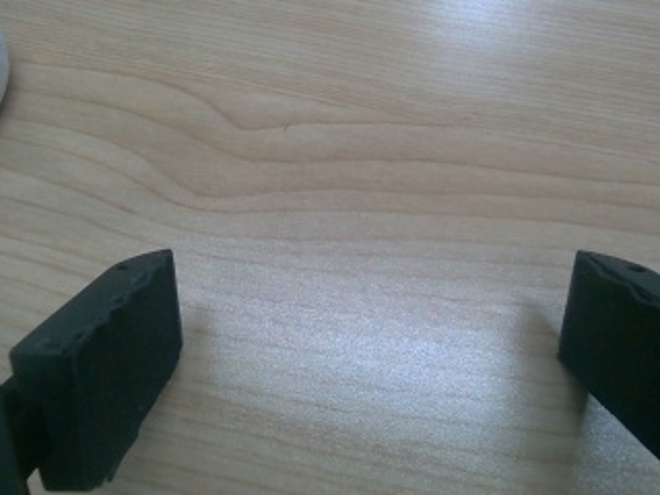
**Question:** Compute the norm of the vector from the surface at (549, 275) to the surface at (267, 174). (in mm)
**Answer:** They're about 79 mm apart.

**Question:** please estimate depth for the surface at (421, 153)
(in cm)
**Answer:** Depth: 12.8 cm.

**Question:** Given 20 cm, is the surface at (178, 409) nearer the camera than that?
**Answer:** Yes

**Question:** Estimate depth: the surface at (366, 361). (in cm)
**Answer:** 10.3 cm from the camera.

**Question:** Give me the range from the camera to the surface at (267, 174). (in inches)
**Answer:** About 4.9 in from the camera.

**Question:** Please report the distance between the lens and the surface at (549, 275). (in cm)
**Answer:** Maybe 11.2 cm.

